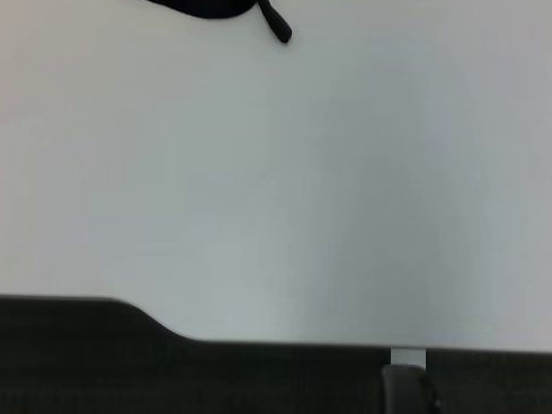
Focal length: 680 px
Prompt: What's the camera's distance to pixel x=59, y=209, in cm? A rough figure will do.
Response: 46 cm

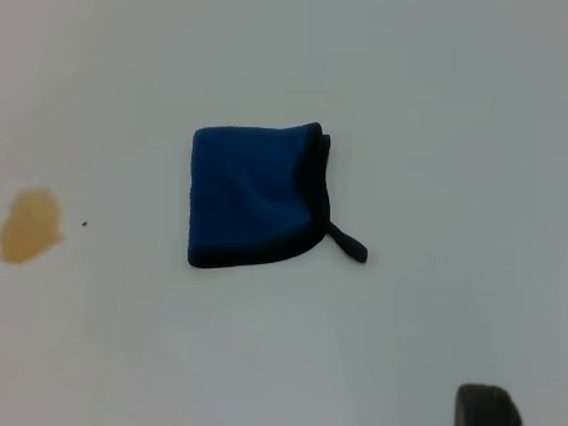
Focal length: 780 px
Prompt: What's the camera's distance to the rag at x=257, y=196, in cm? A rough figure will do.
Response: 60 cm

